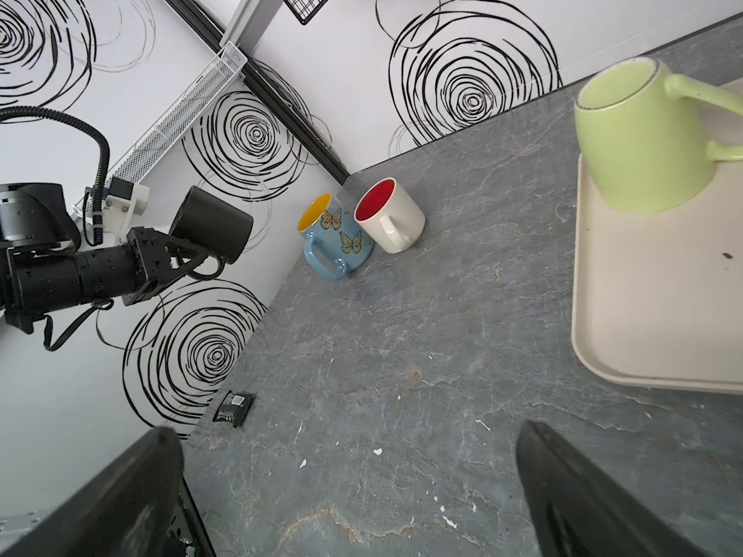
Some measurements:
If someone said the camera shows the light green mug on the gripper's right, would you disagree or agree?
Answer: agree
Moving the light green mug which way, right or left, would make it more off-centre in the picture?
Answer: right
